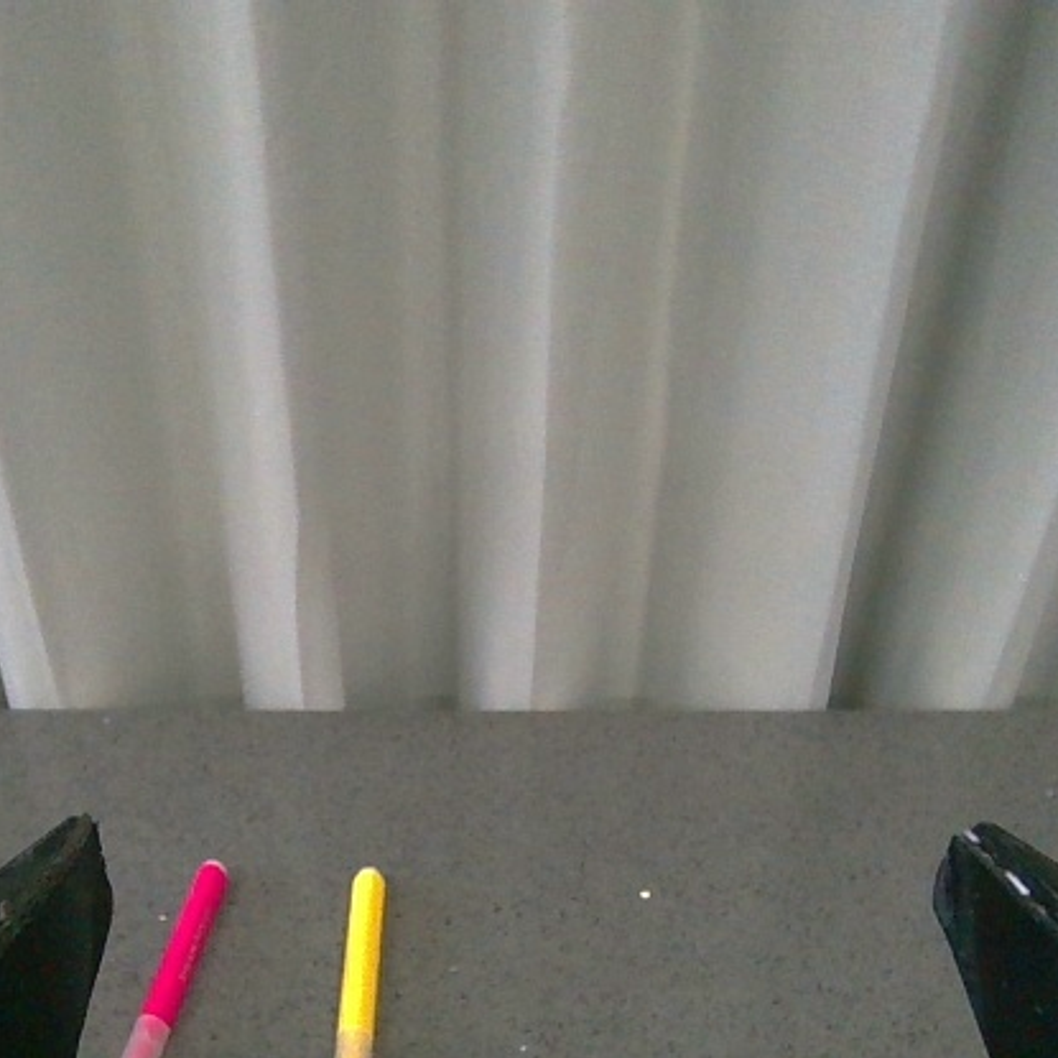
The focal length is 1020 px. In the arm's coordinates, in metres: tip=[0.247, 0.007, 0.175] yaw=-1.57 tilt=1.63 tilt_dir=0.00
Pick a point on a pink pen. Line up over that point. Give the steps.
Pink pen: at (159, 1013)
Where the gripper would land: below the picture
Error right in the picture ~ -0.130 m
Error up in the picture ~ 0.233 m
Picture right, in the arm's axes = (cos(yaw), sin(yaw)) = (cos(-1.57), sin(-1.57)) = (0.001, -1.000)
Picture up, in the arm's axes = (-sin(yaw), cos(yaw)) = (1.000, 0.001)
Move = error right * picture right + error up * picture up = -0.130 * (0.001, -1.000) + 0.233 * (1.000, 0.001) = (0.233, 0.130) m
New position = tip + move = (0.247, 0.007) + (0.233, 0.130) = (0.480, 0.137) m
Length of the move = sqrt(0.233**2 + 0.130**2) = 0.267 m
Lined up already (within 0.02 m)? 0.267 >= 0.02, so no
